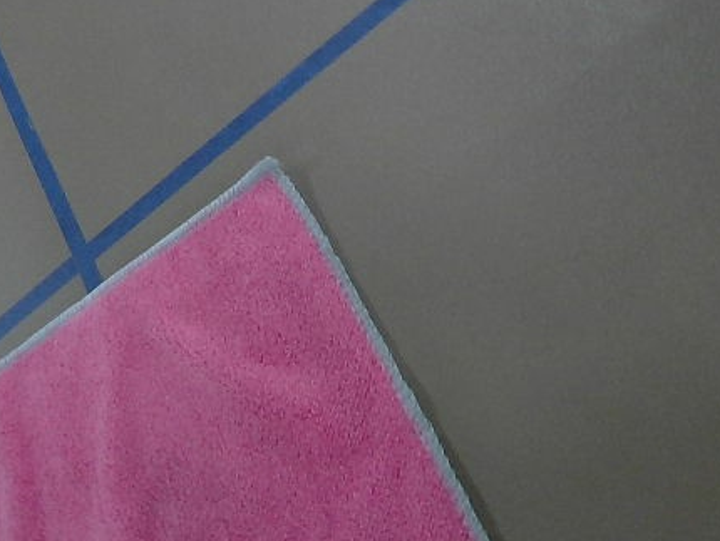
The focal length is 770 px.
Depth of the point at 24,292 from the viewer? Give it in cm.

About 37.1cm from the camera.

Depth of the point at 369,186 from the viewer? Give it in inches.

Roughly 12.0in.

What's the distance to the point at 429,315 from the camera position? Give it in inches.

Somewhere near 11.3in.

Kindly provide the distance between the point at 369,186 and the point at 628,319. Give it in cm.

roughly 10.7cm

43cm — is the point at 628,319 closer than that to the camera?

yep

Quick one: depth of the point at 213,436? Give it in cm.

Roughly 31.3cm from the viewpoint.

